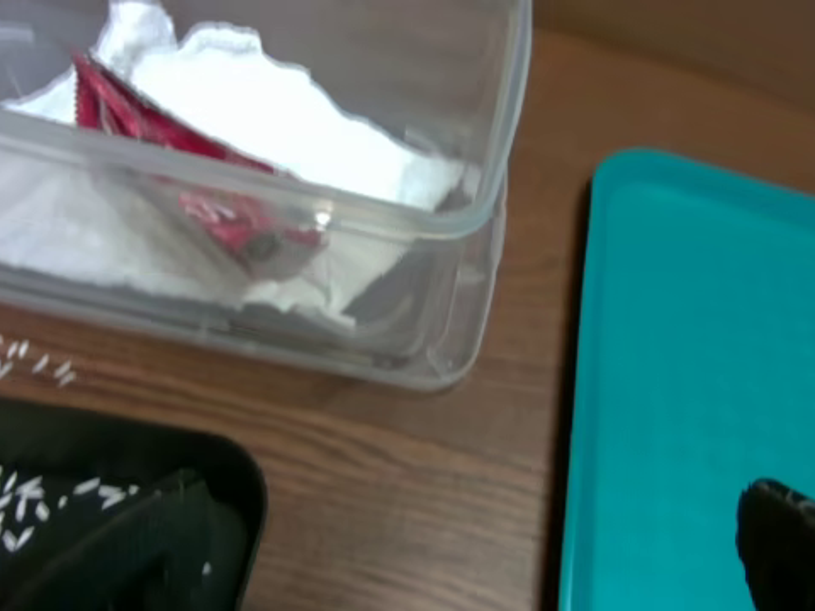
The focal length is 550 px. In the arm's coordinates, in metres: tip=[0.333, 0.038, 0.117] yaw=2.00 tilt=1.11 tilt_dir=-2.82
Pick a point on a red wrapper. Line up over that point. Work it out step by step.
Red wrapper: pixel (270, 245)
Going straight down, the gripper lands at: (402, 608)
Offset right in the picture ≈ -0.063 m
Offset up in the picture ≈ 0.109 m
Picture right, in the arm's axes = (cos(yaw), sin(yaw)) = (cos(2.00), sin(2.00)) = (-0.416, 0.909)
Picture up, in the arm's axes = (-sin(yaw), cos(yaw)) = (-0.909, -0.416)
Move = offset right * picture right + offset up * picture up = -0.063 * (-0.416, 0.909) + 0.109 * (-0.909, -0.416) = (-0.073, -0.103) m
Target = tip + move = (0.333, 0.038) + (-0.073, -0.103) = (0.260, -0.065) m
Length of the move = sqrt((-0.073)^2 + (-0.103)^2) = 0.126 m
Lined up to begin with (within 0.02 m)? 0.126 >= 0.02, so no
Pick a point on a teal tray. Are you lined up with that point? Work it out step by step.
Teal tray: pixel (800, 357)
Going straight down, the gripper lands at: (402, 608)
Offset right in the picture ≈ 0.205 m
Offset up in the picture ≈ 0.127 m
Picture right, in the arm's axes = (cos(yaw), sin(yaw)) = (cos(2.00), sin(2.00)) = (-0.416, 0.909)
Picture up, in the arm's axes = (-sin(yaw), cos(yaw)) = (-0.909, -0.416)
Move = offset right * picture right + offset up * picture up = 0.205 * (-0.416, 0.909) + 0.127 * (-0.909, -0.416) = (-0.201, 0.134) m
Target = tip + move = (0.333, 0.038) + (-0.201, 0.134) = (0.132, 0.172) m
Length of the move = sqrt((-0.201)^2 + 0.134^2) = 0.242 m
Lined up (within 0.02 m)? 0.242 >= 0.02, so no
